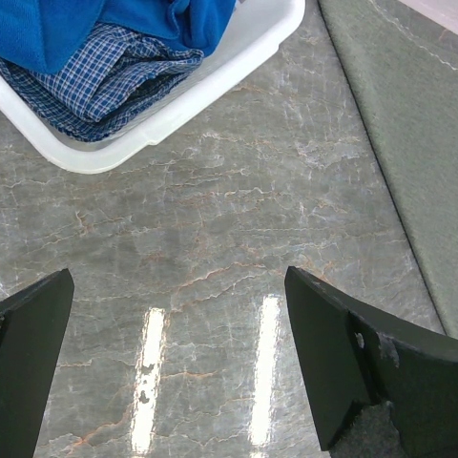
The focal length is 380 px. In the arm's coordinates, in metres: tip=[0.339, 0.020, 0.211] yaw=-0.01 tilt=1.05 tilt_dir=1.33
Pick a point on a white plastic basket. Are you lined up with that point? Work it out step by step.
White plastic basket: pixel (260, 26)
Where the gripper would land if it went straight down: (97, 277)
Offset right in the picture ≈ 0.119 m
Offset up in the picture ≈ 0.214 m
Picture right, in the arm's axes = (cos(yaw), sin(yaw)) = (cos(-0.01), sin(-0.01)) = (1.000, -0.010)
Picture up, in the arm's axes = (-sin(yaw), cos(yaw)) = (0.010, 1.000)
Move = offset right × picture right + offset up × picture up = 0.119 × (1.000, -0.010) + 0.214 × (0.010, 1.000) = (0.121, 0.213) m
Goal = tip + move = (0.339, 0.020) + (0.121, 0.213) = (0.460, 0.233) m
Distance to move = √(0.121² + 0.213²) = 0.245 m
Lined up (within 0.02 m)? 0.245 ≥ 0.02, so no
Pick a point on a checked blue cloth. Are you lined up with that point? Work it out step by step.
Checked blue cloth: pixel (122, 71)
Where the gripper would land if it went straight down: (97, 277)
Offset right in the picture ≈ 0.003 m
Offset up in the picture ≈ 0.158 m
Picture right, in the arm's axes = (cos(yaw), sin(yaw)) = (cos(-0.01), sin(-0.01)) = (1.000, -0.010)
Picture up, in the arm's axes = (-sin(yaw), cos(yaw)) = (0.010, 1.000)
Move = offset right × picture right + offset up × picture up = 0.003 × (1.000, -0.010) + 0.158 × (0.010, 1.000) = (0.005, 0.158) m
Goal = tip + move = (0.339, 0.020) + (0.005, 0.158) = (0.344, 0.178) m
Distance to move = √(0.005² + 0.158²) = 0.158 m
Lined up (within 0.02 m)? 0.158 ≥ 0.02, so no
